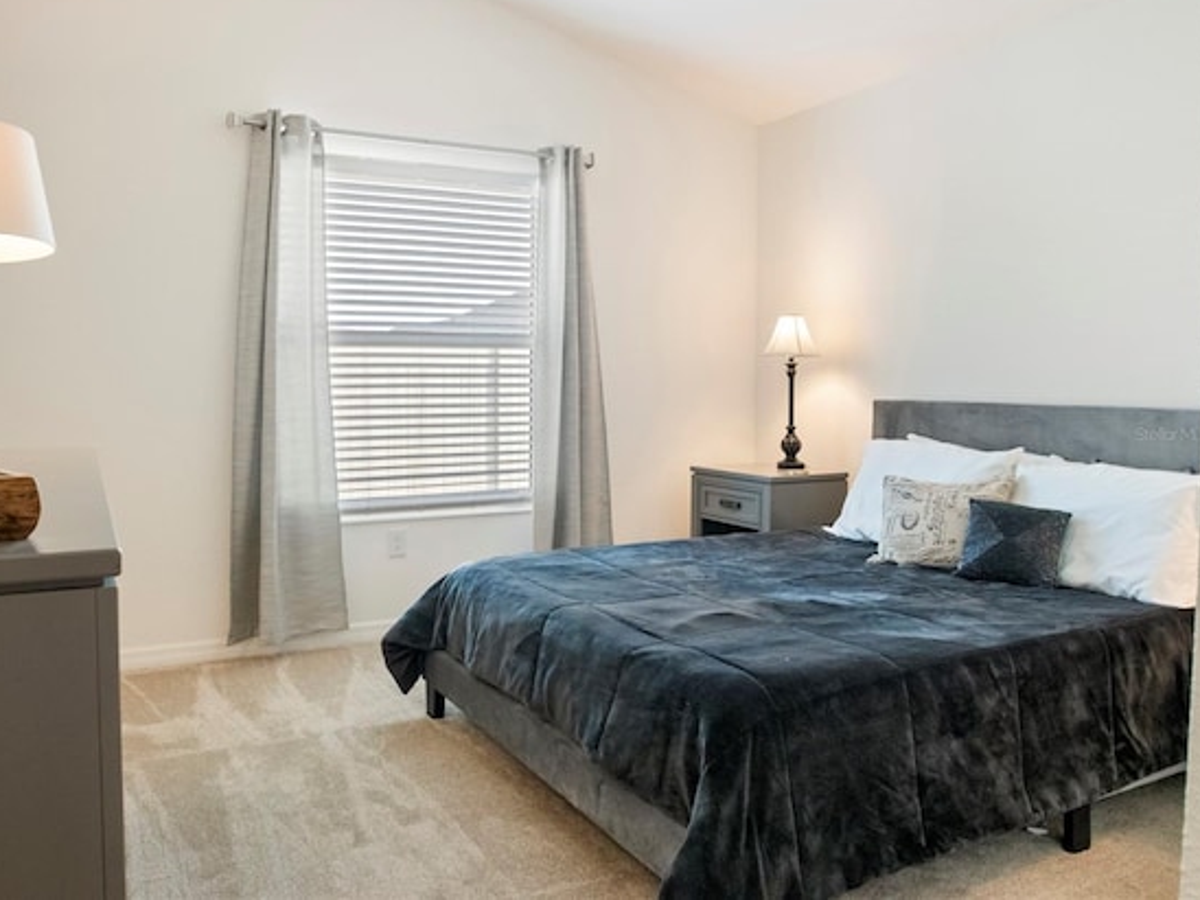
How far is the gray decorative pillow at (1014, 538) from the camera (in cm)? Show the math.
Edges: (963, 540), (1062, 556)
Real size ≈ 30.5 cm
Size in pixels = √((1062 - 963)² + (556 - 540)²) = 100 px
Focal length ≈ 950 px
Distance from the camera = focal length × real size / size in pixels = 950 × 30.5 / 100 = 289.8 cm
